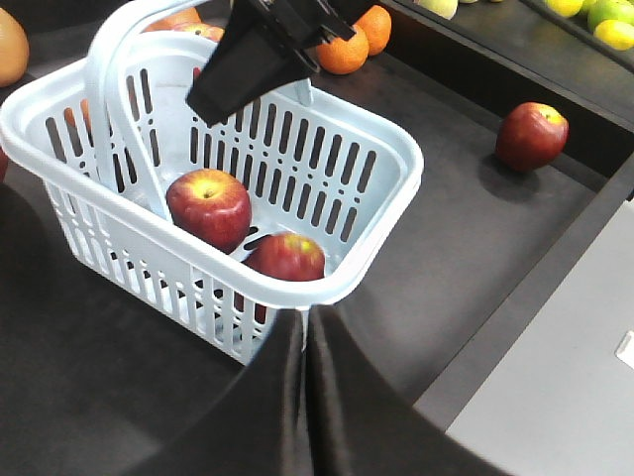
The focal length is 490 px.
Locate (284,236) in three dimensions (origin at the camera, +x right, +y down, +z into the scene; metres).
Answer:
(-0.015, 0.017, 0.382)

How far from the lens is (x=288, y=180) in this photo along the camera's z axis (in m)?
0.464

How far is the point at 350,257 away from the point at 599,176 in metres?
0.509

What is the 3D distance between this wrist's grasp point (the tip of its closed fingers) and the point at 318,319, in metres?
0.015

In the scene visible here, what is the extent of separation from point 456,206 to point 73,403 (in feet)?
1.400

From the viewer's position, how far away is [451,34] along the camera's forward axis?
28.92 inches

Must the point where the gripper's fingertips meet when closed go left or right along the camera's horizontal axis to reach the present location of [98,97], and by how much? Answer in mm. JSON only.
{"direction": "left", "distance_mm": 106}

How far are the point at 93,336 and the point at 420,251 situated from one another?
317 millimetres

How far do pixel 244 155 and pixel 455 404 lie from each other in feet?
0.896

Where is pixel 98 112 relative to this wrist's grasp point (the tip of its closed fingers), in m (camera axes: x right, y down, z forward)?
(-0.110, -0.084, 0.145)

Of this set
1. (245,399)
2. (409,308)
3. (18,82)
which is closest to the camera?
(245,399)

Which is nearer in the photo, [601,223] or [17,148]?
[17,148]

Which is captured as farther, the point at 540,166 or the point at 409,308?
the point at 540,166

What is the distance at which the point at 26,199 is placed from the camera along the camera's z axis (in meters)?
0.474

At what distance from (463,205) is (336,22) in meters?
0.375

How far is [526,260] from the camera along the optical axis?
52.7 cm

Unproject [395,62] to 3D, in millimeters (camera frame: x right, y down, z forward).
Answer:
(146, -241, 789)

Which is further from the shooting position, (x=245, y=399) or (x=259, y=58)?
(x=259, y=58)

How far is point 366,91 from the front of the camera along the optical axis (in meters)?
0.715

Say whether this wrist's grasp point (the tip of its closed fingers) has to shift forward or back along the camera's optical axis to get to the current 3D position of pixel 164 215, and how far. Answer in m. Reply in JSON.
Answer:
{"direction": "forward", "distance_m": 0.173}

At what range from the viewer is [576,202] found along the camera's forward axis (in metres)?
0.607

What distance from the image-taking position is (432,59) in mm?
759

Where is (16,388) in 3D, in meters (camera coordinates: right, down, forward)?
(-0.205, 0.124, 0.354)

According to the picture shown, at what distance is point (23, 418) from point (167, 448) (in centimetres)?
34.5

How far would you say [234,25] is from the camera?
245mm

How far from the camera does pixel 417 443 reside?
0.065 metres

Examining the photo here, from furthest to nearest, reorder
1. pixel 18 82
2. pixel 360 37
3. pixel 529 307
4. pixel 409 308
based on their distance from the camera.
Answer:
pixel 360 37
pixel 18 82
pixel 409 308
pixel 529 307
